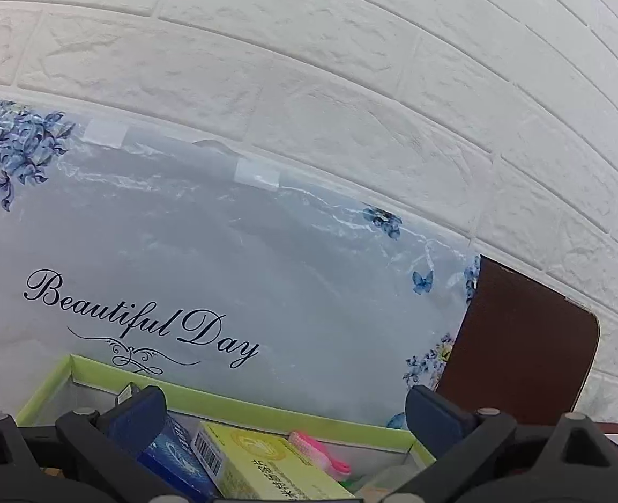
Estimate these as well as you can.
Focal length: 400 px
Relative to pixel column 252, row 446, pixel column 183, row 114 is further back by 5.3 centimetres.
Relative to pixel column 34, row 160, pixel column 352, row 89 is further back by 6.7 centimetres.
Relative to pixel column 119, row 156, pixel column 344, row 289 is further back by 4.3 centimetres.
The camera is separated from pixel column 118, row 82 by 25.0 centimetres.
